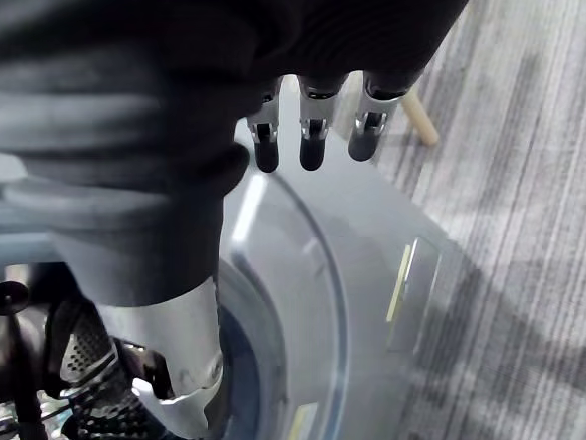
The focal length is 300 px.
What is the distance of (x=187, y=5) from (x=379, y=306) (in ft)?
1.08

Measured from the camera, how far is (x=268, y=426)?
0.24 metres

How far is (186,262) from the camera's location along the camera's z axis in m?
0.06

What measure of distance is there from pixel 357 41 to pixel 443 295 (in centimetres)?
45.9

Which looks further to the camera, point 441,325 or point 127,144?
point 441,325

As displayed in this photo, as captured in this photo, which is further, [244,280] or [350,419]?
[350,419]

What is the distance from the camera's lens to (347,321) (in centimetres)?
28.8

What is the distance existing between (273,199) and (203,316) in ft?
0.50

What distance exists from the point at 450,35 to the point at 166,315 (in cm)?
69.1

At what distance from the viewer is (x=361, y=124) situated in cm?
15.5

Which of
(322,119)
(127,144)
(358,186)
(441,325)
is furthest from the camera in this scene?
(441,325)

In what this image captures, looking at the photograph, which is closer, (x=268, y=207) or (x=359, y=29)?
(x=359, y=29)

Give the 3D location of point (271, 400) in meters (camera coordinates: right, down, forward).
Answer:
(-0.018, 0.145, 0.240)

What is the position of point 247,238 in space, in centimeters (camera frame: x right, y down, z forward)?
(-3.1, 1.2, 20.2)

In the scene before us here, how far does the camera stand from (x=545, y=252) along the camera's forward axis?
0.40 m

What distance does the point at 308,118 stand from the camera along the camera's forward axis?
0.15m

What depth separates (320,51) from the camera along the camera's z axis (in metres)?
0.07

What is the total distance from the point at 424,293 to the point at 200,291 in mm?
433

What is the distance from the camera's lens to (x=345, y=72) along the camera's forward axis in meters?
0.08

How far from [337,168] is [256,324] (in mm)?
140

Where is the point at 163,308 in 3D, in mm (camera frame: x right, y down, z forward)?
(-25, 17, 56)

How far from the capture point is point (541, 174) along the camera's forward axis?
426mm

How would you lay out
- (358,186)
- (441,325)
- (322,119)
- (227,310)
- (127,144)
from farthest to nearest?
1. (441,325)
2. (358,186)
3. (227,310)
4. (322,119)
5. (127,144)
